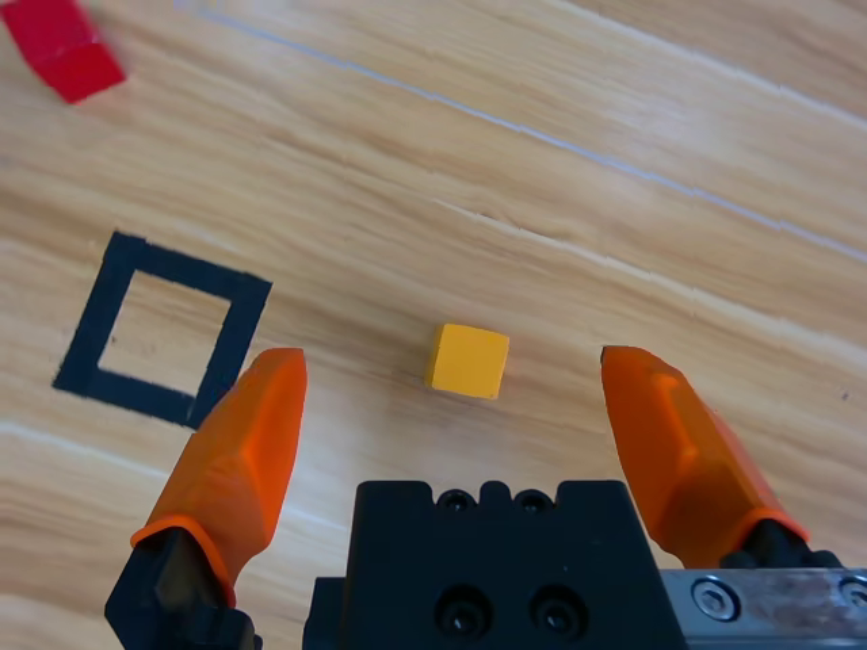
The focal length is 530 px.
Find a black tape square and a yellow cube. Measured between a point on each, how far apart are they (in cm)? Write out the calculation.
Black tape square: at (130, 253), depth ≈ 32.8 cm
Yellow cube: at (468, 359), depth ≈ 30.5 cm
Gap across the image ≈ 21.8 cm
Depth gap = 32.8 − 30.5 = 2.3 cm
Distance = √(gap across the image² + depth gap²) = √(21.8² + 2.3²) = 21.9 cm
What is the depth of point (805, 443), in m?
0.366
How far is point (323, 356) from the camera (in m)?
0.336
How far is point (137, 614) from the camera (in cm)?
7.2
